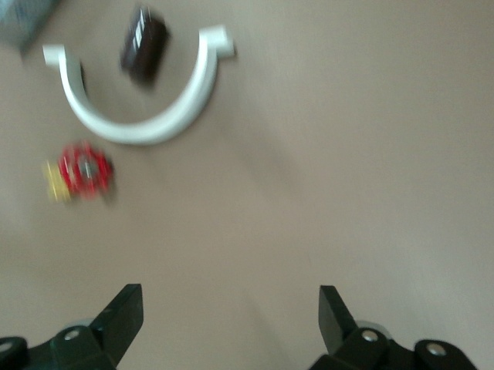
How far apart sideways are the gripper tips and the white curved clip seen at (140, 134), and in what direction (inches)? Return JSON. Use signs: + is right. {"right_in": -3.7}
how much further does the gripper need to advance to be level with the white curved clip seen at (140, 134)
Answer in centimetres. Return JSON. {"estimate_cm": 13.1}
